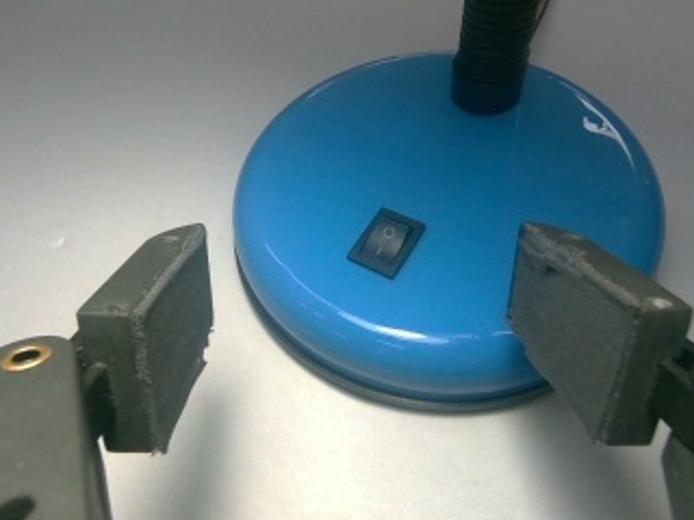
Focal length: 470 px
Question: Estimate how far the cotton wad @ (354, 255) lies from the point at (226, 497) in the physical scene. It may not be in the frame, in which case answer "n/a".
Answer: n/a

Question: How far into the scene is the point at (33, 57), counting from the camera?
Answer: 260 mm

